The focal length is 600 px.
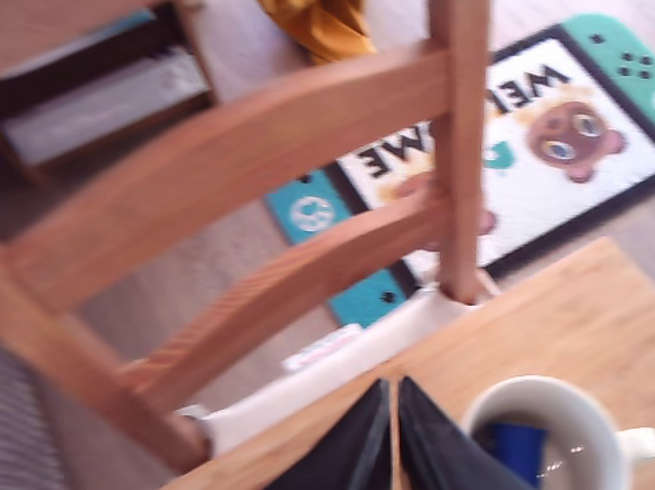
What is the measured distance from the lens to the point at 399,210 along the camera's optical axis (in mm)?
444

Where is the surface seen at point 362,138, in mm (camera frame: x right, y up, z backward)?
(20, 61, -347)

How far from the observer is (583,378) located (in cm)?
37.3

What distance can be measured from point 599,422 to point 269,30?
1198 millimetres

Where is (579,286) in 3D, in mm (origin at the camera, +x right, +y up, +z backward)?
(171, -28, -401)

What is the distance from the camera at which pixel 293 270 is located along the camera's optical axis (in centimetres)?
41.6

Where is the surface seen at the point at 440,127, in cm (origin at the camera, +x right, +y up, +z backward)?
(7.3, 7.6, -38.6)

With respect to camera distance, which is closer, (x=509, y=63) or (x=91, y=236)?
(x=91, y=236)

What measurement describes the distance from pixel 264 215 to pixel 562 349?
83.1 centimetres

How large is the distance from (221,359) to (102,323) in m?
0.732

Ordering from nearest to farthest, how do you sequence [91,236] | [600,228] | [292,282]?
[91,236] → [292,282] → [600,228]

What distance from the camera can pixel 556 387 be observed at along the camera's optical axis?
30.3 cm

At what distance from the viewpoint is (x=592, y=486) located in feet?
0.998

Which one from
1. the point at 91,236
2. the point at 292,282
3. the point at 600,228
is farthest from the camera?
the point at 600,228

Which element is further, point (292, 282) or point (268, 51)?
point (268, 51)

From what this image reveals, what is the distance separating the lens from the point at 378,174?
1177 millimetres

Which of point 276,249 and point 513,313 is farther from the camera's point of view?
point 276,249

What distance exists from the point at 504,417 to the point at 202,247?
2.875 ft

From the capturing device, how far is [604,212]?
42.29 inches

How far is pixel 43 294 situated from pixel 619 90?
1202 millimetres

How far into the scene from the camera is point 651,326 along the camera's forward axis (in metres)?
0.384

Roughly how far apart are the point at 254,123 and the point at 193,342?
171 millimetres

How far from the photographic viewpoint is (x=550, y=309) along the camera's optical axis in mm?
396
